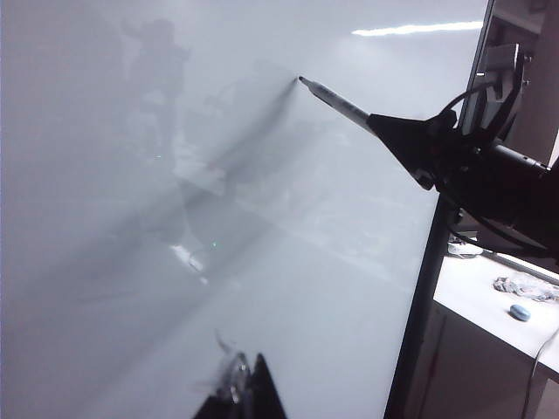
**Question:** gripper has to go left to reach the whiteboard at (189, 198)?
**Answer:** yes

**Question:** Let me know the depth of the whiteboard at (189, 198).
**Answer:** Maybe 41.1 centimeters.

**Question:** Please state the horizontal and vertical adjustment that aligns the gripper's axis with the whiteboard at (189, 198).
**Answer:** It's 9.5 centimeters left and 10.9 centimeters down in the gripper's frame.

